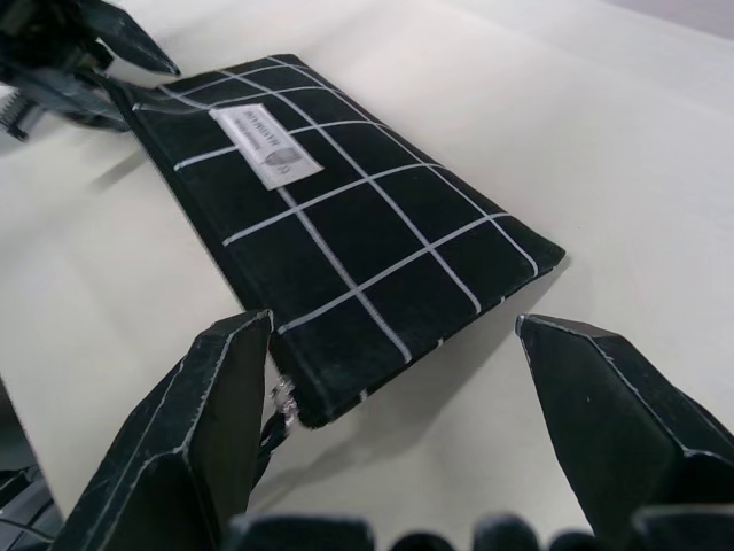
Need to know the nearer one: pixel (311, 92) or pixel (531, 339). The nearer one is pixel (531, 339).
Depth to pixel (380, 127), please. I'd say 251 mm.
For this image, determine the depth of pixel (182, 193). It's 197 mm away.
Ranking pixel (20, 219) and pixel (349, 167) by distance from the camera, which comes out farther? Pixel (20, 219) sits farther back.
